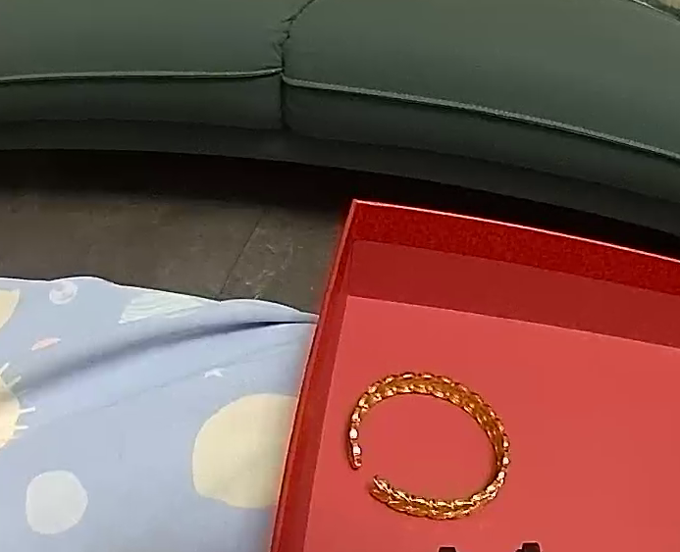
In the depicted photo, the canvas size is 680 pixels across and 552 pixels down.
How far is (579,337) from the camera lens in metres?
0.25

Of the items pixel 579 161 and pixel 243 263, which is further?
pixel 243 263

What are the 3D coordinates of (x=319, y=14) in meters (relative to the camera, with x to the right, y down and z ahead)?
(-0.041, -0.325, 0.708)

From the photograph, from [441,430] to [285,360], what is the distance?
0.07m

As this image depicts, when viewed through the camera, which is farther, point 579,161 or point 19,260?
point 19,260

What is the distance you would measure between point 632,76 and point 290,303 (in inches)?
20.84

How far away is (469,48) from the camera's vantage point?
664 mm

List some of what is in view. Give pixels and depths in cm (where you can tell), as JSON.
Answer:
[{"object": "gold bangle", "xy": [432, 441]}, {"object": "green sofa", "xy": [489, 52], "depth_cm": 66.1}]

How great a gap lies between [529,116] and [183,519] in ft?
1.96

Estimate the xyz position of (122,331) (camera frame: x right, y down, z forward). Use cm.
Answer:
(-9.0, 1.9, 23.9)

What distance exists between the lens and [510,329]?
0.832 feet

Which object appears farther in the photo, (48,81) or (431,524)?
(48,81)

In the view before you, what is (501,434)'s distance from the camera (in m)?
0.20

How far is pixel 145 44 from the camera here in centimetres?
70.9

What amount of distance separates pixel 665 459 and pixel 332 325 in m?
0.14

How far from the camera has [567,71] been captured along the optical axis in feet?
2.12

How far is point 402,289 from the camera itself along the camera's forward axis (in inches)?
10.13

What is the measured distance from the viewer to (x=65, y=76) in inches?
28.63
